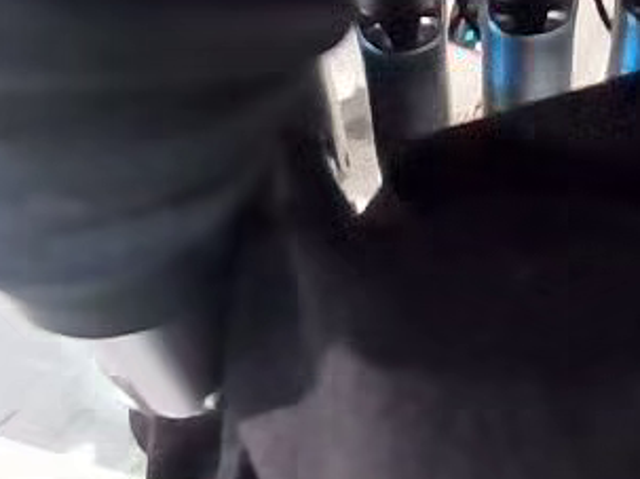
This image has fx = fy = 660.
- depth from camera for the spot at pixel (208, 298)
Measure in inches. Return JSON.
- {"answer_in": 3.7}
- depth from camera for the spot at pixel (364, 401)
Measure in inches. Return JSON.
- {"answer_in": 2.9}
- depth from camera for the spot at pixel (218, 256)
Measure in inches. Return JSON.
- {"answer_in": 3.6}
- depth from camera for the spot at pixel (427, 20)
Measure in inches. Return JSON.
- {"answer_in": 4.9}
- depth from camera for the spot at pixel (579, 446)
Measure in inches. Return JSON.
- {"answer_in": 2.4}
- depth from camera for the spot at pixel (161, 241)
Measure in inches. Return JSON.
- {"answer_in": 3.2}
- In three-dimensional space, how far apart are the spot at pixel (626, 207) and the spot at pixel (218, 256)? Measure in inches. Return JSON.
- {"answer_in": 2.0}
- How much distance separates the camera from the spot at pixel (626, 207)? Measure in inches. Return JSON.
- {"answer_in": 2.9}
